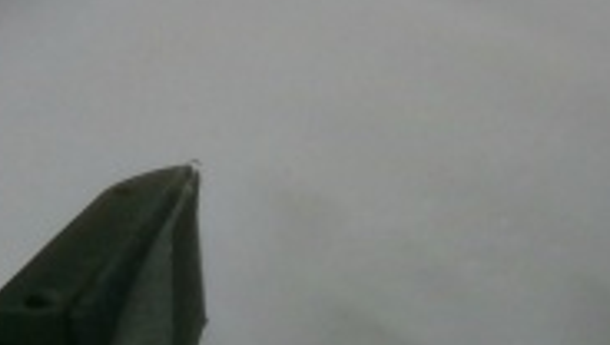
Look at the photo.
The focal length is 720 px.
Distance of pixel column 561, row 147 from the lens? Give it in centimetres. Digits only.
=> 13.8
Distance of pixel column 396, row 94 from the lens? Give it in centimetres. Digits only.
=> 15.1
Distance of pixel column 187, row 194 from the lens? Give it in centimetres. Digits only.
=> 9.3
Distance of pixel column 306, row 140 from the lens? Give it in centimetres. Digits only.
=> 14.8
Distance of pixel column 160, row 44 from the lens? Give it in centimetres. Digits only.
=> 16.8
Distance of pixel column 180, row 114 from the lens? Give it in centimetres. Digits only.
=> 15.7
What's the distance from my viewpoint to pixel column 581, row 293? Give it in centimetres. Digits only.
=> 12.3
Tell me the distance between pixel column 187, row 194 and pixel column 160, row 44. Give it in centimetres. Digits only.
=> 8.4
